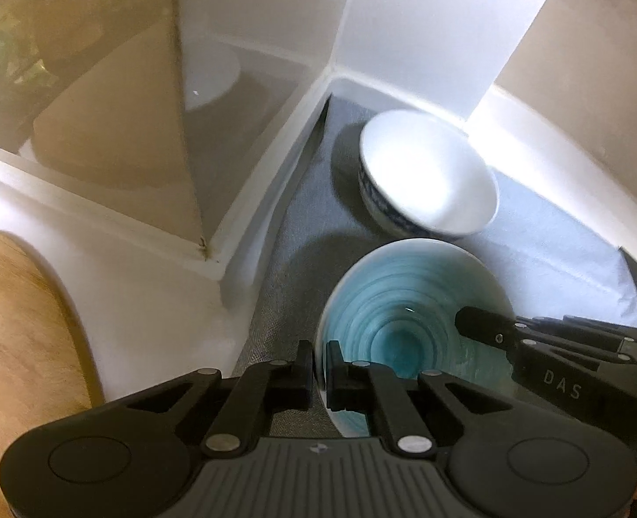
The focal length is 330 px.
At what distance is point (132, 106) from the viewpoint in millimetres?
84

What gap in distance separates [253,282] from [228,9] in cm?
16.4

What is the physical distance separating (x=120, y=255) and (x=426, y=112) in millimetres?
282

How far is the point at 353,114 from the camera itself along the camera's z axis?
27.5 cm

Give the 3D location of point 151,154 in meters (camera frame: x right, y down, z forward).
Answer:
(-0.062, -0.039, 0.105)

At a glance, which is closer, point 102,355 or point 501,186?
point 102,355

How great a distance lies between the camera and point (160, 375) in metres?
0.176

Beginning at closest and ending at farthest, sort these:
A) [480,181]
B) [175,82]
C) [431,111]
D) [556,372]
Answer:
1. [175,82]
2. [556,372]
3. [480,181]
4. [431,111]

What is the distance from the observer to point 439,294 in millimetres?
179

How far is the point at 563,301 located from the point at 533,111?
0.266 m

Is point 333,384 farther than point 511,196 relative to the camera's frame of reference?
No

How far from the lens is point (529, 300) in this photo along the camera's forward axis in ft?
0.839

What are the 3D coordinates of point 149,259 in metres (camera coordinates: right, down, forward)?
(-0.098, 0.000, 0.169)

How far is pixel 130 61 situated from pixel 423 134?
0.226 metres

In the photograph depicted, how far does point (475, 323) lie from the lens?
0.164m

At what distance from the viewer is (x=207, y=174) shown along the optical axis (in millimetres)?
129

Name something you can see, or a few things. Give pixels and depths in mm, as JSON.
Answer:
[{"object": "teal bowl", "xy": [401, 313], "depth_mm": 187}]

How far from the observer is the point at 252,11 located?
90 mm
